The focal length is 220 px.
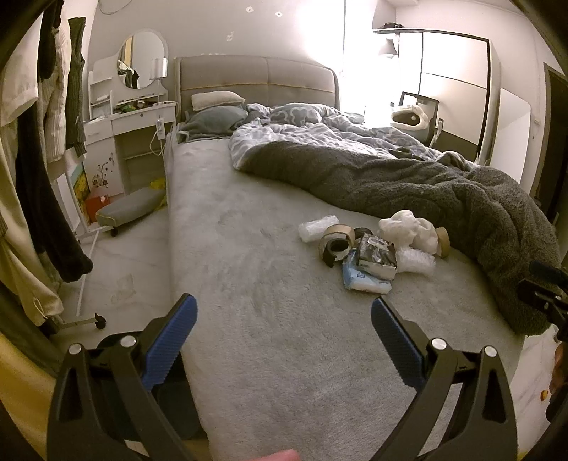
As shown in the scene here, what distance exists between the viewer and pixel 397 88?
168.4cm

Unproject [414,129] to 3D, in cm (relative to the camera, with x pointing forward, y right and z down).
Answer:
(143.6, 110.8, -88.0)

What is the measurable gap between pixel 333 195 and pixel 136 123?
144.1 centimetres

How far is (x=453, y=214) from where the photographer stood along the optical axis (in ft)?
0.997

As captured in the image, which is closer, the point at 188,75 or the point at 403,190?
the point at 403,190

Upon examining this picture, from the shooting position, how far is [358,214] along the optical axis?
40.1cm

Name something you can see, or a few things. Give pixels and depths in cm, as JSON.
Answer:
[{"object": "white crumpled bag", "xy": [408, 227], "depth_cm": 28.1}, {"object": "brown tape roll", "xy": [336, 243], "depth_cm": 27.9}, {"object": "dark box", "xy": [378, 255], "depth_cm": 25.9}, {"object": "fuzzy grey blanket", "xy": [462, 199], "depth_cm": 29.9}, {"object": "grey bed", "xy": [249, 284], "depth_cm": 25.8}, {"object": "cardboard tube", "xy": [443, 241], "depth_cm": 29.1}]

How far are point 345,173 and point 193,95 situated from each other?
140.4 centimetres

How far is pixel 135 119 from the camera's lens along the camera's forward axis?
1071mm

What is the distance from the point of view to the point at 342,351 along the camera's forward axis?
18.3 centimetres

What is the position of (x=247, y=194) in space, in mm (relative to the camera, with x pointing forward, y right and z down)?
(459, -75, -87)

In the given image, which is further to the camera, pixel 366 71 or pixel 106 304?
pixel 366 71

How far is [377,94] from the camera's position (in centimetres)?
185.6

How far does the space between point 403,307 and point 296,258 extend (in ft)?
0.516

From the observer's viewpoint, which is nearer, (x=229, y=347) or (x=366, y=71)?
(x=229, y=347)

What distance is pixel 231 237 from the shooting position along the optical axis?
1.104 ft

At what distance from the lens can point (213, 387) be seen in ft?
0.502

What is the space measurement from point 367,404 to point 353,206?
342mm
